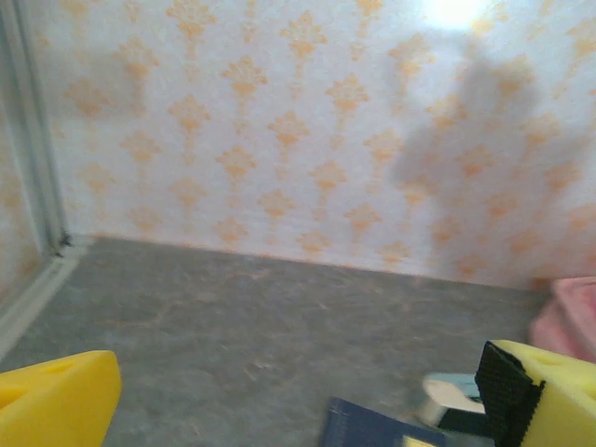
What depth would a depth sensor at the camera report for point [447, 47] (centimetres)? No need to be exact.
47
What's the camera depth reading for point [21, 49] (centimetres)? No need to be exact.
46
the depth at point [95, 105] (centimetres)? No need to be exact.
51
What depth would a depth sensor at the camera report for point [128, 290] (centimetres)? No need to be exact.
51
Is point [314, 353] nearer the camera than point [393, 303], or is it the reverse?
point [314, 353]
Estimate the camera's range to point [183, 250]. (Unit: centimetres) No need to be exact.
61
